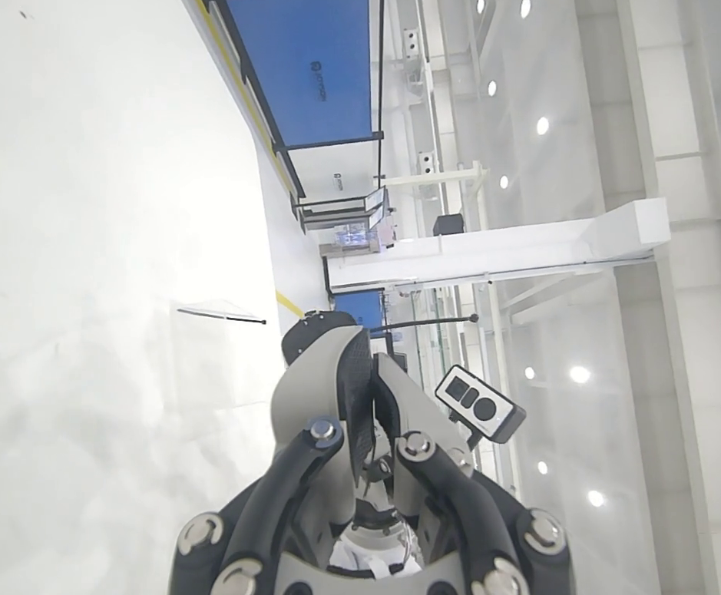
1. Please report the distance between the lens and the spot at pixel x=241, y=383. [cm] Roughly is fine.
40 centimeters
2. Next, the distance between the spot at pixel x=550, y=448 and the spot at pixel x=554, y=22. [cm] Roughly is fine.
463 centimeters
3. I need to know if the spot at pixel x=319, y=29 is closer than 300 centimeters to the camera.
yes
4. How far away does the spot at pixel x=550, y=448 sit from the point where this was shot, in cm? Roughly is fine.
394 centimeters
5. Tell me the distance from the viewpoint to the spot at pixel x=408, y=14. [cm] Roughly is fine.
523 centimeters
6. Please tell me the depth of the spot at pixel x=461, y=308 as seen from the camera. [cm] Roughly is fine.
512 centimeters
